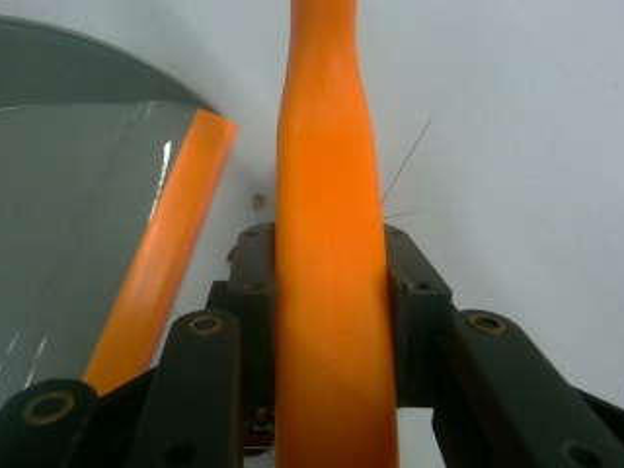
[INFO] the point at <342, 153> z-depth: 10 cm
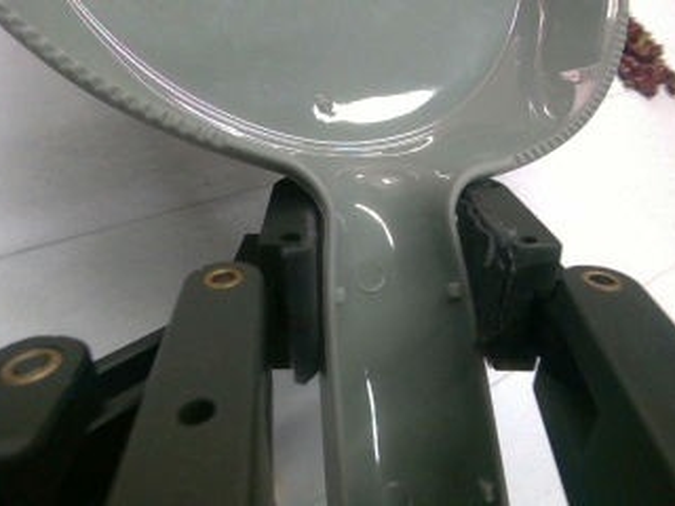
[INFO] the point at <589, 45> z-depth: 13 cm
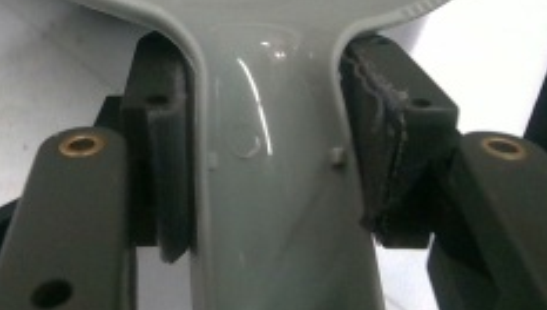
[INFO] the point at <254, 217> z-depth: 8 cm
